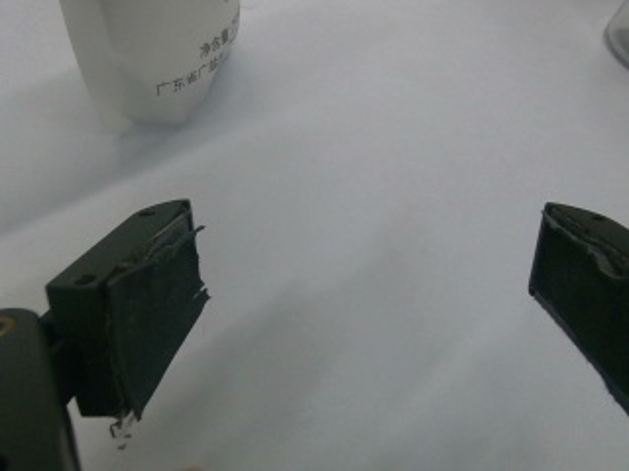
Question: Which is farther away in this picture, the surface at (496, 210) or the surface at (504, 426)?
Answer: The surface at (496, 210)

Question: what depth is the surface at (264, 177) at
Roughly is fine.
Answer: Around 168 millimeters

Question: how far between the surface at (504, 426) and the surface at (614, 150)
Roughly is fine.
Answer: Around 158 millimeters

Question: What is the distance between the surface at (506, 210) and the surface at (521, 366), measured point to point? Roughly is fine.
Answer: Around 66 millimeters

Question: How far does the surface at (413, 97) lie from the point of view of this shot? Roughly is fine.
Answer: Around 206 millimeters

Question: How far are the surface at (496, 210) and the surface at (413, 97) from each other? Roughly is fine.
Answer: Around 71 millimeters

